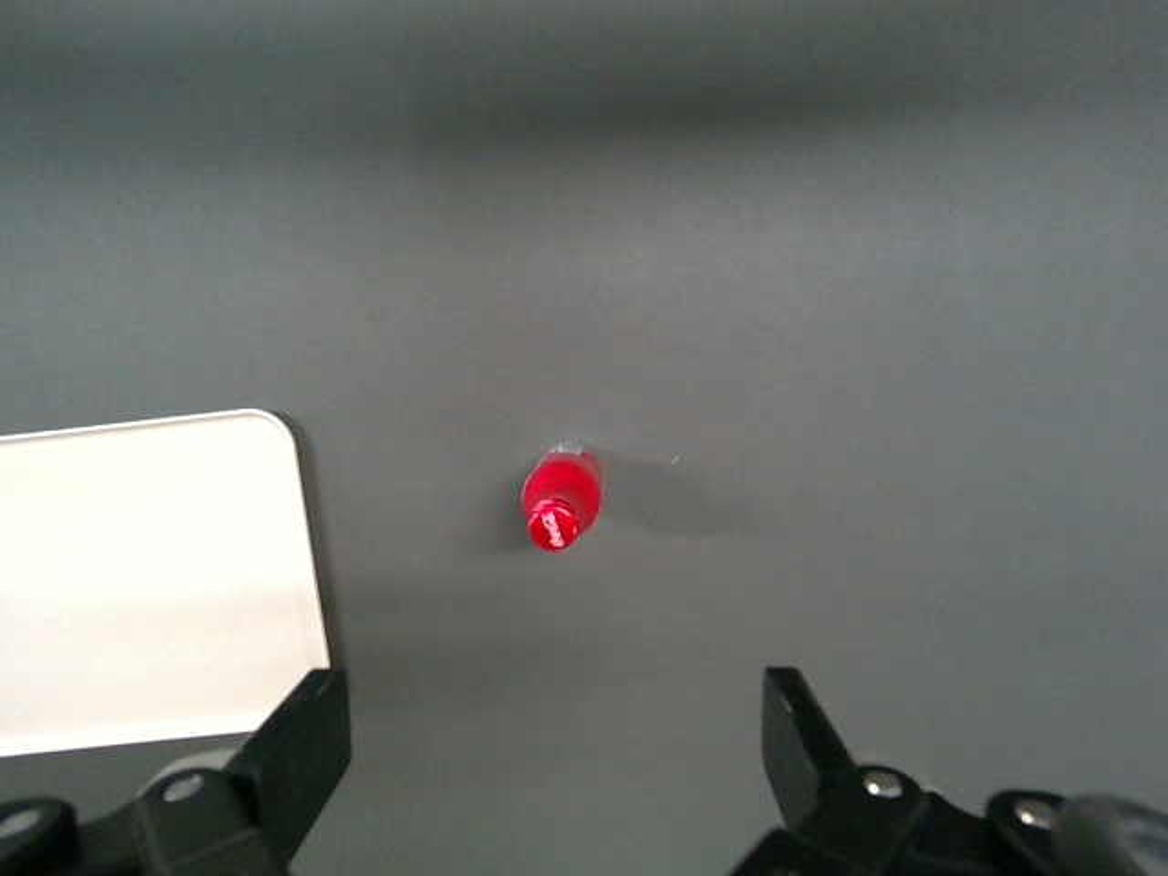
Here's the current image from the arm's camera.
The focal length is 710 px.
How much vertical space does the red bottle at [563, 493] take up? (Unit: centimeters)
Approx. 18.7 centimetres.
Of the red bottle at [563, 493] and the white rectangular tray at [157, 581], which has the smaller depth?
The red bottle.
